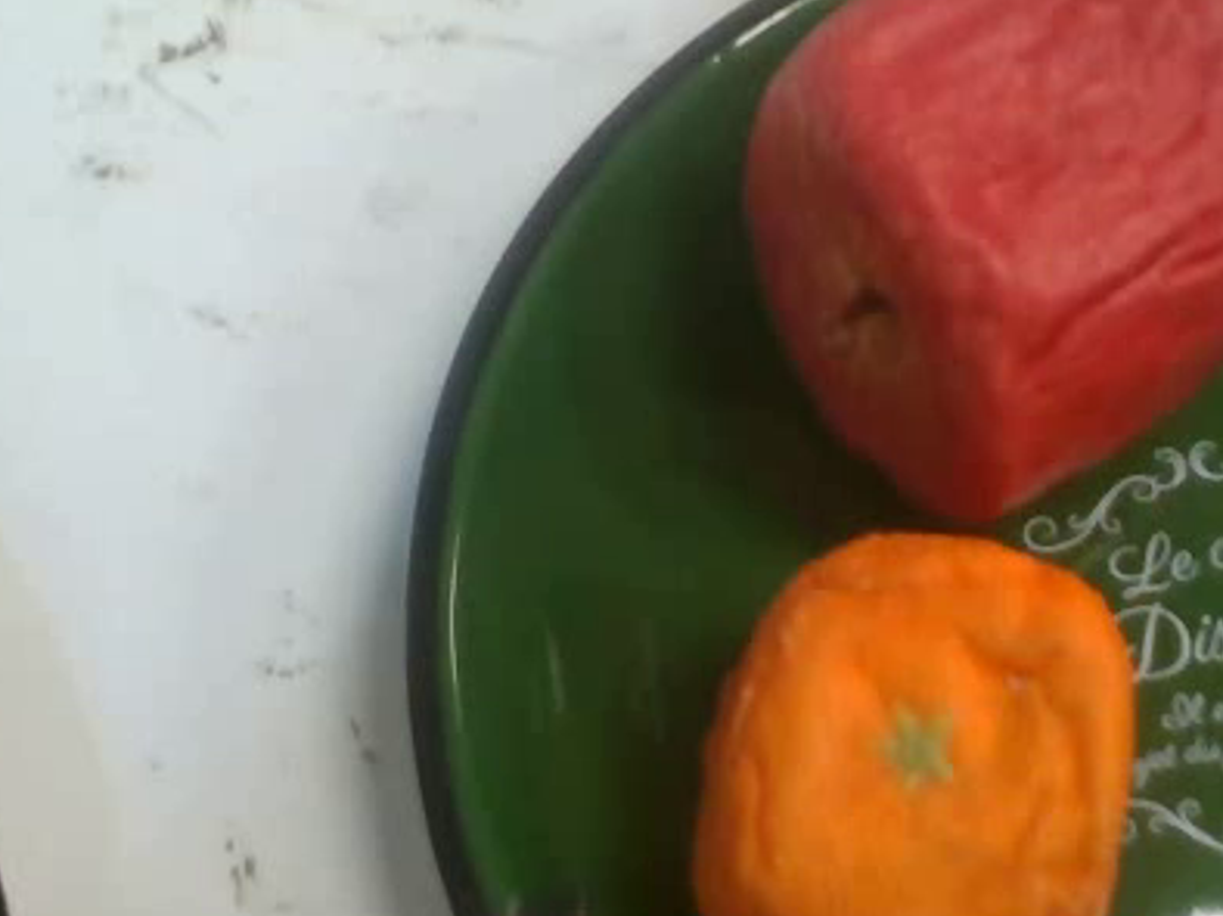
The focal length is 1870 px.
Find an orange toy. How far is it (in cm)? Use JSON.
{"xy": [920, 740], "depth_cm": 22.2}
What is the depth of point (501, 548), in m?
0.255
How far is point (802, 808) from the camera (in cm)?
22.0
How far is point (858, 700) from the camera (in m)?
0.223
